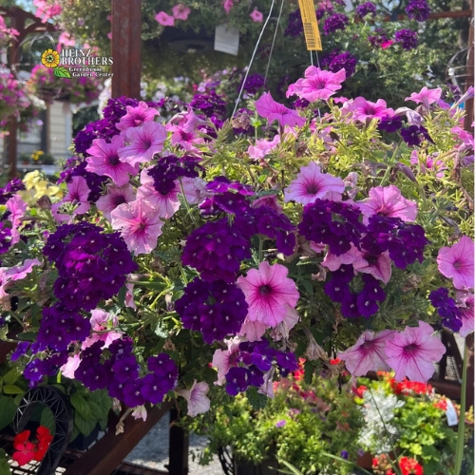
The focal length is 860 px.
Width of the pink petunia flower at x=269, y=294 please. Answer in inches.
2.6

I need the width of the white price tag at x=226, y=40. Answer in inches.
2.7

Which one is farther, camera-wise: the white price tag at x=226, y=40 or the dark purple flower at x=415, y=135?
white price tag

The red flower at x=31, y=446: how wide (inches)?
2.6

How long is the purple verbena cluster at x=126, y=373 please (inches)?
4.1

